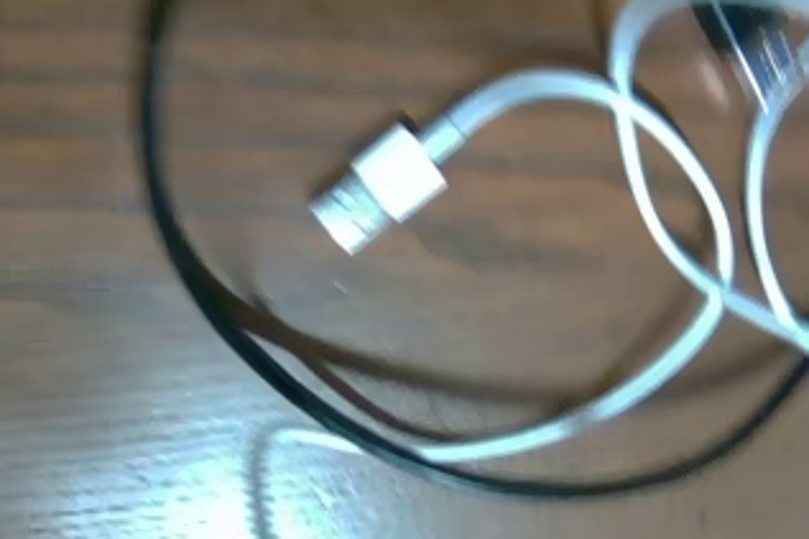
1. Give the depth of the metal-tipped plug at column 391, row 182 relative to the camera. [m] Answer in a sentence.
Relative to the camera, the metal-tipped plug at column 391, row 182 sits at a depth of 0.177 m.
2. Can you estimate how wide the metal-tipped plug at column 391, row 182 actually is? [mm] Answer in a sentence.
The metal-tipped plug at column 391, row 182 is roughly 16 mm across.
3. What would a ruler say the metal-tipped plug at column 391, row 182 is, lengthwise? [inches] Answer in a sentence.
The longest visible dimension of the metal-tipped plug at column 391, row 182 is 1.1 in.
